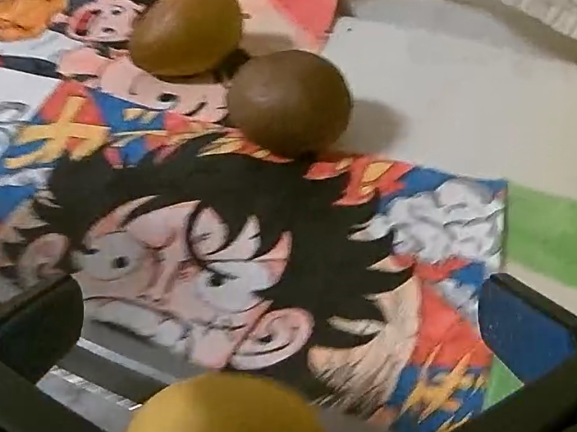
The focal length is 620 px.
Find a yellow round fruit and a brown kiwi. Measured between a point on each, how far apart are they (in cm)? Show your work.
Yellow round fruit: at (212, 407), depth: about 15.9 cm
Brown kiwi: at (289, 101), depth: about 30.3 cm
Difference across the image: about 9.5 cm
Depth difference = 30.3 - 15.9 = 14.4 cm
Straight-line distance = sqrt(difference across the image^2 + depth difference^2) = sqrt(9.5^2 + 14.4^2) = 17.3 cm
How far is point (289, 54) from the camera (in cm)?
31.5
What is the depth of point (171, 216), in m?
0.284
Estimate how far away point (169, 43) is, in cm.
35.5
